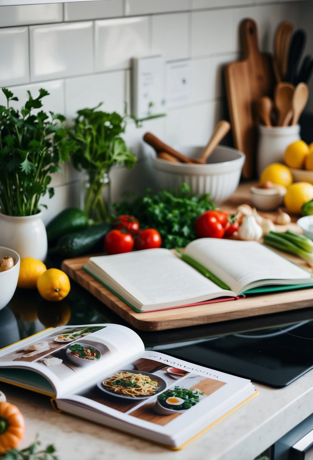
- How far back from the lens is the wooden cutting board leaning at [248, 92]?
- From the viewpoint of this photo, the wooden cutting board leaning at [248, 92] is 237.5 centimetres away.
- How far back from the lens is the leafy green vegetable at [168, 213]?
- From the viewpoint of this photo, the leafy green vegetable at [168, 213] is 195.4 centimetres away.
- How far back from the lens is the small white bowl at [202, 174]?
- From the viewpoint of this photo, the small white bowl at [202, 174] is 205.9 centimetres away.
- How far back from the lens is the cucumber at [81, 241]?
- From the viewpoint of this photo, the cucumber at [81, 241] is 188.5 centimetres away.
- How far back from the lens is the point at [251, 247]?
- From the viewpoint of this photo, the point at [251, 247] is 188.8 centimetres away.
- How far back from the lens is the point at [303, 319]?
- From the viewpoint of this photo, the point at [303, 319] is 171.1 centimetres away.
